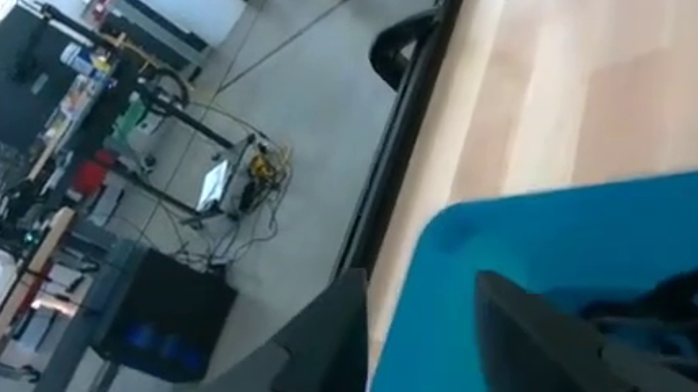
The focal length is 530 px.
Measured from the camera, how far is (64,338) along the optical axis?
2460mm

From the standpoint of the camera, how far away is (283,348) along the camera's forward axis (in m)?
0.071

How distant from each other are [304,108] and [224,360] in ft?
4.959

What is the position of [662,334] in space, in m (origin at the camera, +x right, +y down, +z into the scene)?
(0.101, 0.045, 0.165)

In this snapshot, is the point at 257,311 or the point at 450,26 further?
the point at 257,311

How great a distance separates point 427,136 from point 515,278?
173 mm

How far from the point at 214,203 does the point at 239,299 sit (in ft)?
2.844

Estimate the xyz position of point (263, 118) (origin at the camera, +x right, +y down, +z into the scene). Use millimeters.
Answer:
(-576, -529, 3652)

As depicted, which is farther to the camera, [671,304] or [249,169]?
[249,169]

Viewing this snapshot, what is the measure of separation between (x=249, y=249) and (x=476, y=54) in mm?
2473

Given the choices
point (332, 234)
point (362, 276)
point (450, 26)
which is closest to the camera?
point (362, 276)

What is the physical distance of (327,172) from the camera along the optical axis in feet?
8.229

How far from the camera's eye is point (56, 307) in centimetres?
298.7

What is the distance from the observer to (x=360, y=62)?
2866 millimetres

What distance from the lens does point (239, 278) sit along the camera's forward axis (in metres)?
2.679

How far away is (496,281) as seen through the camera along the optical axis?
0.098 m

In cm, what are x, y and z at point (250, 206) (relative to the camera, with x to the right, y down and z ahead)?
(-55.4, 6.1, 304.1)

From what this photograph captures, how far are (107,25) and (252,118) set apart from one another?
1.969 m

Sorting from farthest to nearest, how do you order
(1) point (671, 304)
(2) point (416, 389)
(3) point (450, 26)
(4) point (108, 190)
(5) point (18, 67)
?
(4) point (108, 190) > (5) point (18, 67) > (3) point (450, 26) > (2) point (416, 389) > (1) point (671, 304)

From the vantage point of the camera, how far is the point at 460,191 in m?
0.331

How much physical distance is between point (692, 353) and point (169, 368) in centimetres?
252.6

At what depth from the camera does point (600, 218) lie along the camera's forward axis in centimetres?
18.1

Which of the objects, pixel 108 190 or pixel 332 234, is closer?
pixel 332 234
